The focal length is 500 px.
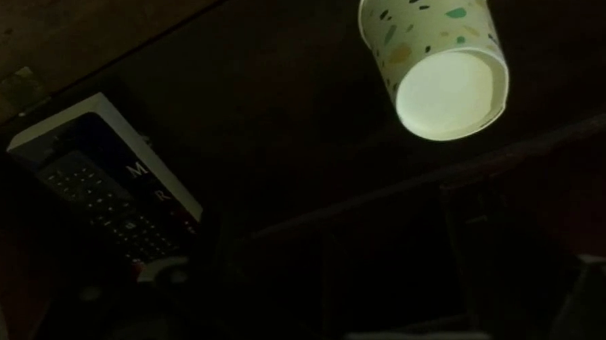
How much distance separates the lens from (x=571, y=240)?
1.240 ft

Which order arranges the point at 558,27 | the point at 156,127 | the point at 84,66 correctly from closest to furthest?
1. the point at 558,27
2. the point at 84,66
3. the point at 156,127

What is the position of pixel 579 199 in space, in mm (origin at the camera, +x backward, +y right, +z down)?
(-395, 210, 22)

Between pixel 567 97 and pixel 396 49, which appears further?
pixel 567 97

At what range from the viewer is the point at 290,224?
50.5cm

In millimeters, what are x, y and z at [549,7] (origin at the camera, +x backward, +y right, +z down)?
(-356, 170, -113)

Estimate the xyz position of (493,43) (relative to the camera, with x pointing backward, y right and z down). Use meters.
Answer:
(-0.275, 0.102, -0.068)

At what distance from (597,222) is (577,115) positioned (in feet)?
0.295

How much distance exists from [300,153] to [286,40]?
112mm

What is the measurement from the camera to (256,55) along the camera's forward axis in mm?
386

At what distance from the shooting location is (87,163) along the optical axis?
39.4cm

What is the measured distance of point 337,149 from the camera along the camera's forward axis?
1.465 feet

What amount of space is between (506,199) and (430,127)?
0.566ft

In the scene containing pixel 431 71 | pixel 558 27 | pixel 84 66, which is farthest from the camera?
pixel 84 66

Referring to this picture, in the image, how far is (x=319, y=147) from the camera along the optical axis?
446 mm

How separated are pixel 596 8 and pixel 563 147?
118mm

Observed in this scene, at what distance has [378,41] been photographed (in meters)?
0.319

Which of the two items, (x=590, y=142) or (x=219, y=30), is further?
(x=590, y=142)

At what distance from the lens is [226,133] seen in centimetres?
43.9

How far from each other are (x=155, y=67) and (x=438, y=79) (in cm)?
23.1

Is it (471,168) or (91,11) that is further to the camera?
(471,168)

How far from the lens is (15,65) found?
401 millimetres

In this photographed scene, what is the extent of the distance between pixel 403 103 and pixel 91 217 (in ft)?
0.985
